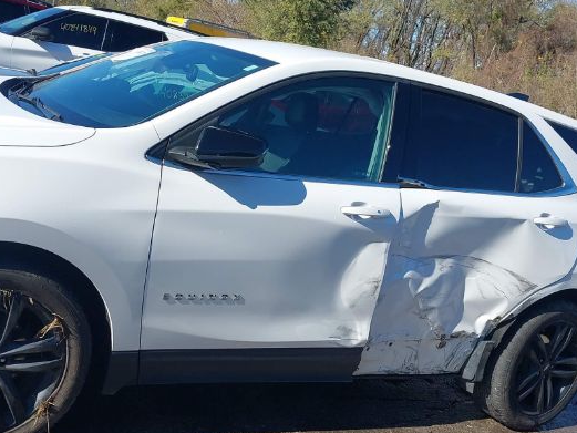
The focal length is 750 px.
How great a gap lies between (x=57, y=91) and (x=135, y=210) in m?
1.14

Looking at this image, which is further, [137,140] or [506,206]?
[506,206]

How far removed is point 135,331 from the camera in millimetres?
3015

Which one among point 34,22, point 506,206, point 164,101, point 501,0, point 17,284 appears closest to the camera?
point 17,284

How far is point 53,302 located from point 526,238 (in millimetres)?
2439

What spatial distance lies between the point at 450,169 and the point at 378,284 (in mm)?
749

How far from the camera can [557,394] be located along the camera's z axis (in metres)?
4.50

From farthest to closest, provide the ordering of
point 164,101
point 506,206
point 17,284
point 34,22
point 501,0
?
point 501,0, point 34,22, point 506,206, point 164,101, point 17,284

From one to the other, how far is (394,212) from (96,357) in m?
1.47

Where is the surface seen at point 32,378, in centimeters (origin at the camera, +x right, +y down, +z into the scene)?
(-103, 65, 298)

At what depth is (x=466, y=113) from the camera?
399 centimetres

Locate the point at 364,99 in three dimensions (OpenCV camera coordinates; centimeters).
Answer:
(37, -57, 366)

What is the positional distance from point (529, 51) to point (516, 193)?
113 ft

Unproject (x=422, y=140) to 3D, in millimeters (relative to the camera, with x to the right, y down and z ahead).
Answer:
(660, -379, 3743)

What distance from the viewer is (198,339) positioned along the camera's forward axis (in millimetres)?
3162

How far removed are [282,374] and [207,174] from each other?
1.02 m

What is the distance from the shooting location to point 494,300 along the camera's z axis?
3956 millimetres

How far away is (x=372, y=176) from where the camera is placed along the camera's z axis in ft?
11.6

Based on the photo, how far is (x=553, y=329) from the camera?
4315 millimetres

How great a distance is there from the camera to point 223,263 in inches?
122

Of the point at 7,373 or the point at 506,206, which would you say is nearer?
the point at 7,373

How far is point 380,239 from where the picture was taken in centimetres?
345
